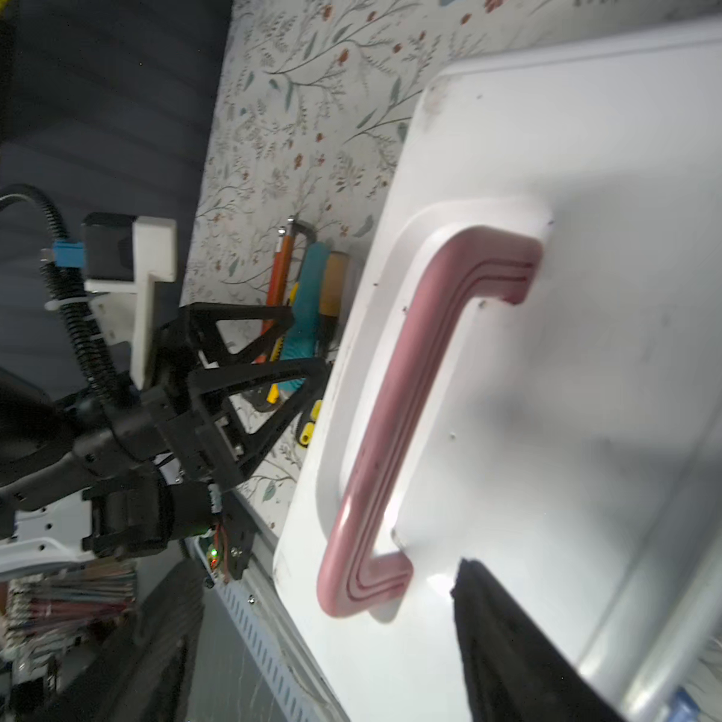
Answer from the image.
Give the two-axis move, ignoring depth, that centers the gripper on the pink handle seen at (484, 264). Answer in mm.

right by 44; up by 58

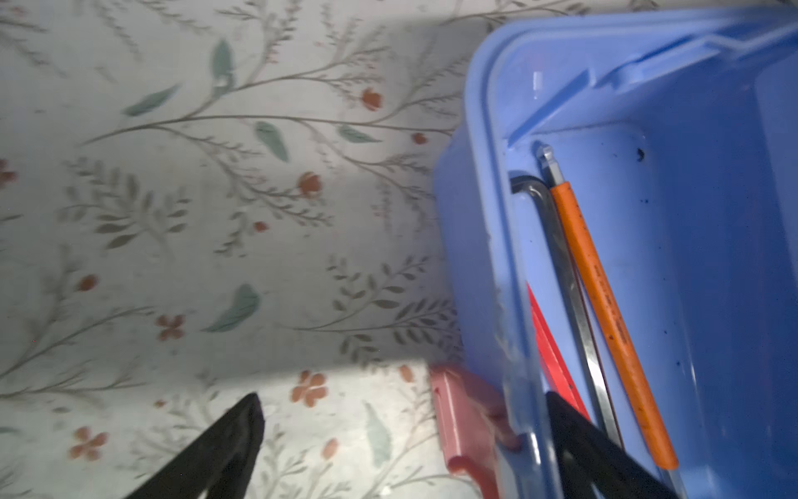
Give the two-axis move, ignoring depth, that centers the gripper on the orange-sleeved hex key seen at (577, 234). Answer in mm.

right by 97; up by 27

